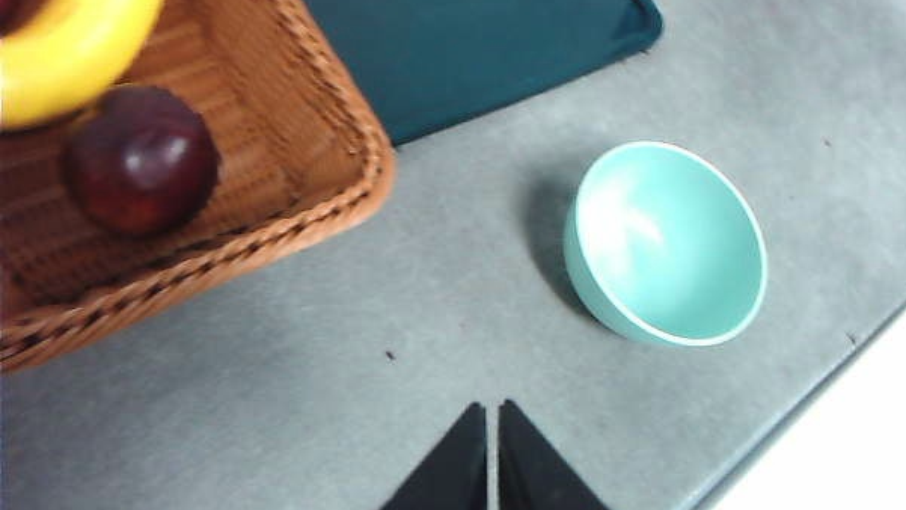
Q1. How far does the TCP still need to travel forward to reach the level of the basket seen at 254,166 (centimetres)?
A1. 24.3

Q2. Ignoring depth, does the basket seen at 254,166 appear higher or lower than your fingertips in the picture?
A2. higher

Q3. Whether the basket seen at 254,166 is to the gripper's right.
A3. no

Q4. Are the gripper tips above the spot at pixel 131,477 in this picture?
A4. yes

